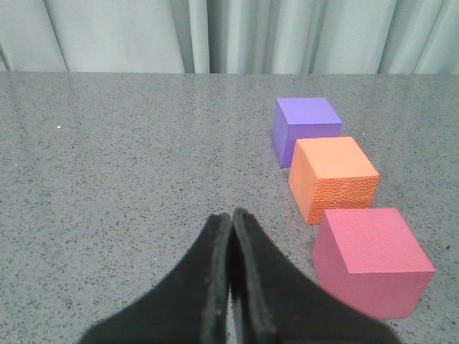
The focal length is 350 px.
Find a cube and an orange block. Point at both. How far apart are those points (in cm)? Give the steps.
Cube: at (371, 264), depth ~ 23.6 cm
Orange block: at (333, 175), depth ~ 30.9 cm
Gap in the image plane ~ 5.5 cm
Depth gap = 30.9 - 23.6 = 7.3 cm
Total distance = sqrt(gap in the image plane**2 + depth gap**2) = sqrt(5.5**2 + 7.3**2) = 9.1 cm
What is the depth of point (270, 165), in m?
0.414
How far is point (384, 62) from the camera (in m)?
0.658
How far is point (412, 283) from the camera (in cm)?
24.0
